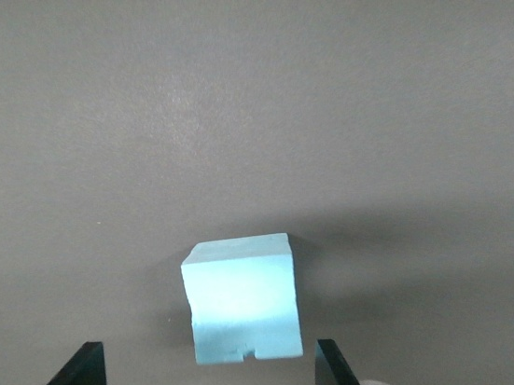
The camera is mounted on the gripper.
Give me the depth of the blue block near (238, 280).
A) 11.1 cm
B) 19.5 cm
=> B)
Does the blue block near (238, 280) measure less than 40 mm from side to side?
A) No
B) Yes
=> A)
